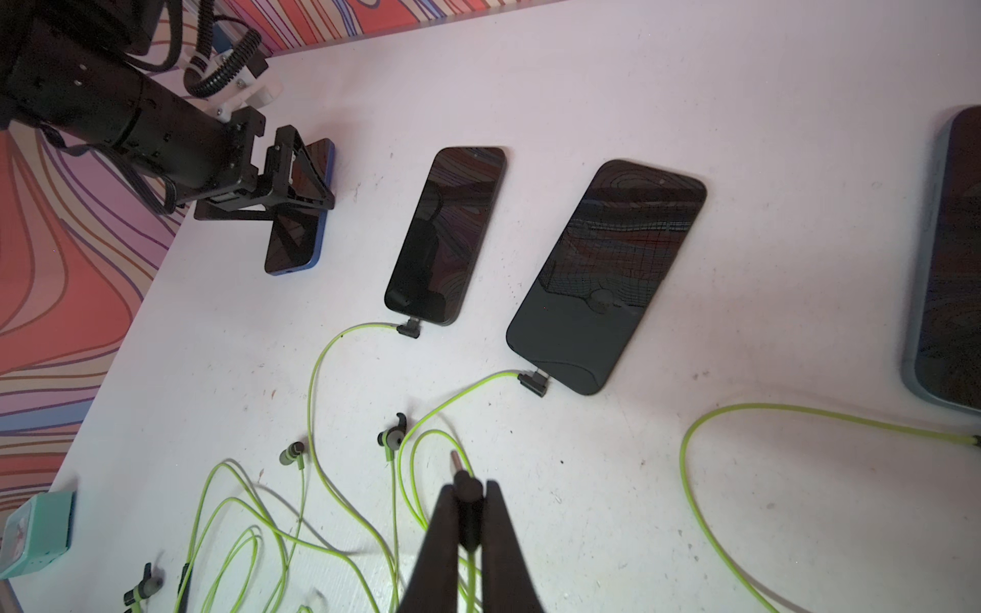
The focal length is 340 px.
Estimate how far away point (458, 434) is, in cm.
24.1
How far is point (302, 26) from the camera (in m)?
0.51
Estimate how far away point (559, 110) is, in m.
0.29
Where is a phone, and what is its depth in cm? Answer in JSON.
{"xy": [447, 226], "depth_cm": 29.2}
